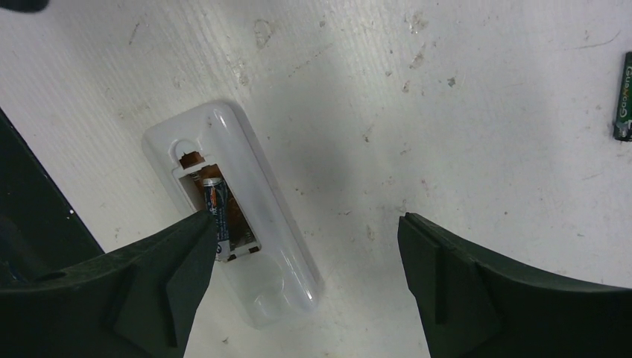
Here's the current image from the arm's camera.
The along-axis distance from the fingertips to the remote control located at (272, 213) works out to 1.2 cm.
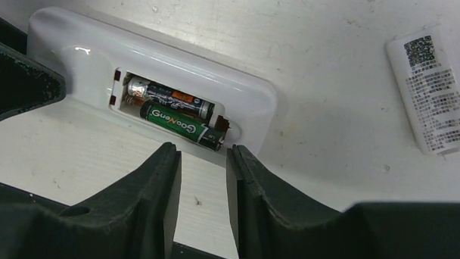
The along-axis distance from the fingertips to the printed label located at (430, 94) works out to 1.6 cm.
